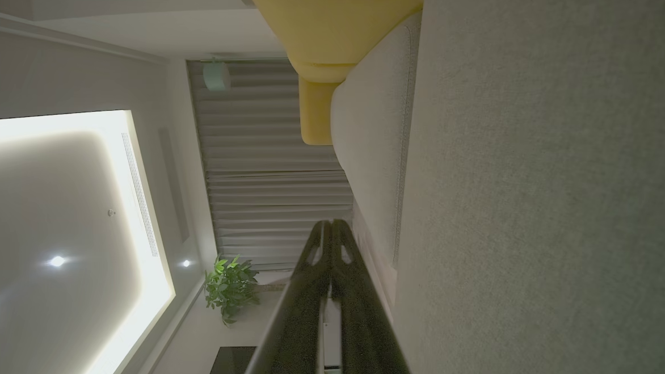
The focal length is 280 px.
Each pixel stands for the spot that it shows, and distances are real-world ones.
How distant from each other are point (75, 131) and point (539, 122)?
320.8 centimetres

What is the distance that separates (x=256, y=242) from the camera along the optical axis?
13.673ft

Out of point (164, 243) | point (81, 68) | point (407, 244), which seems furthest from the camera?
point (164, 243)

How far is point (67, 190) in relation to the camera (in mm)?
2237

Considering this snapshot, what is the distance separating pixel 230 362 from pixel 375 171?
2.872 metres

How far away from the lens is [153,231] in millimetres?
3193

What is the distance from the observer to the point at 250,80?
354.3 cm

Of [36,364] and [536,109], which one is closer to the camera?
[536,109]

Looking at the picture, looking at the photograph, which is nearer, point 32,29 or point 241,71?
point 32,29

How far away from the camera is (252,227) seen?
4.097 meters

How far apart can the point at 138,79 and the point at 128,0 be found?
1.638 metres

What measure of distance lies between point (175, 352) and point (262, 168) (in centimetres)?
238.7

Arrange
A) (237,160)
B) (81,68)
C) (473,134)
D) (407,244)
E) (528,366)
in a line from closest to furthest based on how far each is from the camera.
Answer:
(528,366) → (473,134) → (407,244) → (81,68) → (237,160)

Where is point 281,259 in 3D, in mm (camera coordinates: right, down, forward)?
(-787, 1127, 4253)

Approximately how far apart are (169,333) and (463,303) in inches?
147.65

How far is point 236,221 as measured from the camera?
4065mm

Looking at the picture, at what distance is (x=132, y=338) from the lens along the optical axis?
2.721m

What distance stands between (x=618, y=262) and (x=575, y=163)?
0.048 metres

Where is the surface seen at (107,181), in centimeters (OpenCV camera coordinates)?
(-222.5, -5.9, 269.6)

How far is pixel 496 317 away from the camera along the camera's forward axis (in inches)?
7.15

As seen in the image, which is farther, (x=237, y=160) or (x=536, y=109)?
(x=237, y=160)

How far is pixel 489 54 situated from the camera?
0.655 ft

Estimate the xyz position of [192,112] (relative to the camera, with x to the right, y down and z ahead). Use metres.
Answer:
(-1.770, -0.939, 3.566)
